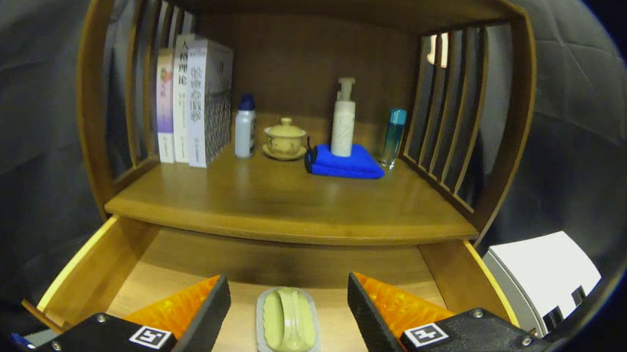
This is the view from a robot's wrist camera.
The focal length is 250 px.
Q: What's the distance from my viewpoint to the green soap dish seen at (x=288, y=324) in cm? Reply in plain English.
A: Relative to the camera, the green soap dish seen at (x=288, y=324) sits at a depth of 21.6cm.
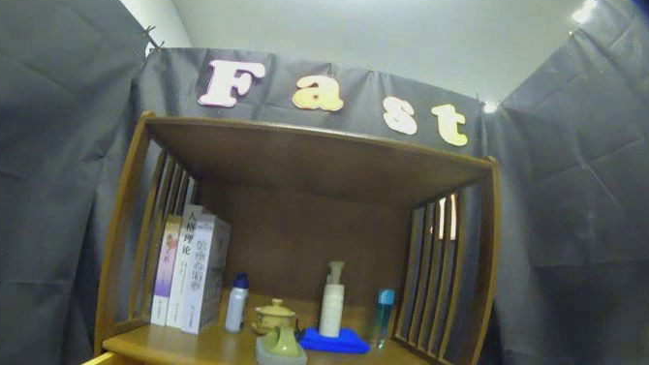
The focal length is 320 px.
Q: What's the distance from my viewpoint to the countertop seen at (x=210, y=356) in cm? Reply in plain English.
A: Relative to the camera, the countertop seen at (x=210, y=356) sits at a depth of 36.3cm.
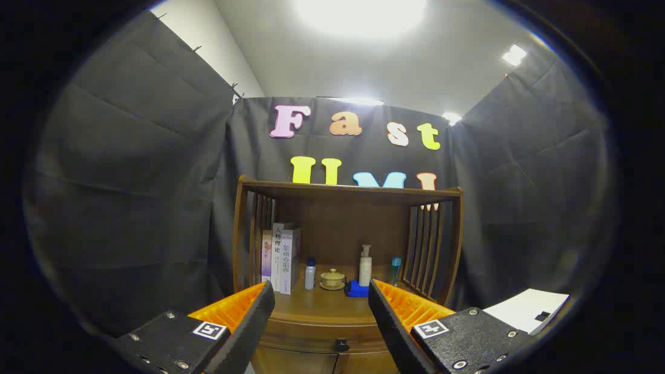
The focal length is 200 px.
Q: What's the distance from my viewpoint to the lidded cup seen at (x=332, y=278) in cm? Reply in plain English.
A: Relative to the camera, the lidded cup seen at (x=332, y=278) sits at a depth of 59.0cm.
